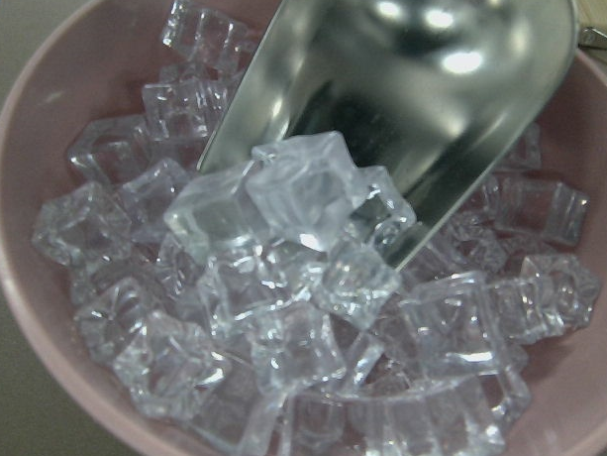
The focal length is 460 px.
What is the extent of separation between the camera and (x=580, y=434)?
10.4cm

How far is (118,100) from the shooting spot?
6.71 inches

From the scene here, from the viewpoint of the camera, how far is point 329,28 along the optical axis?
0.135 metres

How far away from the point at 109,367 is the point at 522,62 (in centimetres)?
14.7

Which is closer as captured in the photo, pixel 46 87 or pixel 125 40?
pixel 46 87

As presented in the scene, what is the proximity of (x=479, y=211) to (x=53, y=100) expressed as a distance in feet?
0.513

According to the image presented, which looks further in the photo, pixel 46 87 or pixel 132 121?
pixel 132 121

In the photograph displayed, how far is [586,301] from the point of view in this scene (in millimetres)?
157

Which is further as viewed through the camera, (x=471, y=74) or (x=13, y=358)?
(x=13, y=358)

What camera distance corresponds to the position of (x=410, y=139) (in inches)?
6.01

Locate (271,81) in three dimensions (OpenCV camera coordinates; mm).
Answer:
(-9, -43, 136)

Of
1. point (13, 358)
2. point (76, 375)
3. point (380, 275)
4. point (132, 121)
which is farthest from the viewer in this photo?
point (13, 358)

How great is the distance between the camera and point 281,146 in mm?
119

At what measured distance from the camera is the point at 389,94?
15.2 cm

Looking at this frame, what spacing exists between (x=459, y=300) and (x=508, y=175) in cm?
7.1

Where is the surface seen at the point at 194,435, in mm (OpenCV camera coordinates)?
(-25, 47, 105)

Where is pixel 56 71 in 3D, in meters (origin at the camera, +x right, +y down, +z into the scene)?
(-0.077, -0.049, 0.143)

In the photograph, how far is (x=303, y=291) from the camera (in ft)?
0.373

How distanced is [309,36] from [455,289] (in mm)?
91

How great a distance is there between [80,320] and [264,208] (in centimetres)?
5.5

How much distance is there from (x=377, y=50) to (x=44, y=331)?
0.118 m

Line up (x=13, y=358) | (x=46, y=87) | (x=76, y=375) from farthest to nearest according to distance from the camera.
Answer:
1. (x=13, y=358)
2. (x=46, y=87)
3. (x=76, y=375)

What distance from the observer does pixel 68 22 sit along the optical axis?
14.7 centimetres
